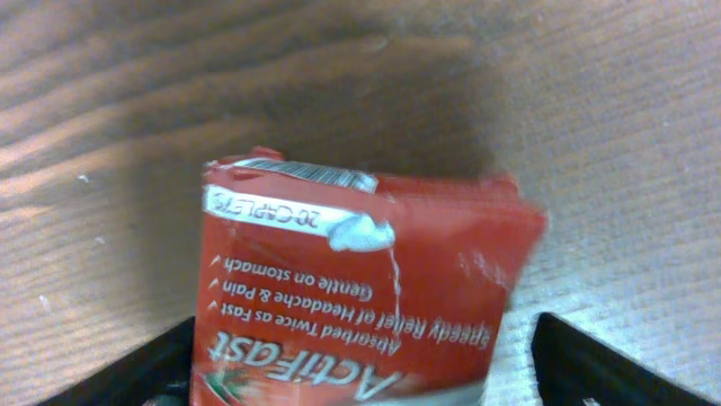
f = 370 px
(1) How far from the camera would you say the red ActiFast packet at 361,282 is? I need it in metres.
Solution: 0.069 m
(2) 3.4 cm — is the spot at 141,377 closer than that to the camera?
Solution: No
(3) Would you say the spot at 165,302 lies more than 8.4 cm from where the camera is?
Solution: Yes
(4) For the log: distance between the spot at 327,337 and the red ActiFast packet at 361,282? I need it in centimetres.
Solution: 1.3 cm
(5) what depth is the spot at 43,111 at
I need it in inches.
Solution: 4.4 in
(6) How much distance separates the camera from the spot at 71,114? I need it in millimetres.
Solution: 112 mm
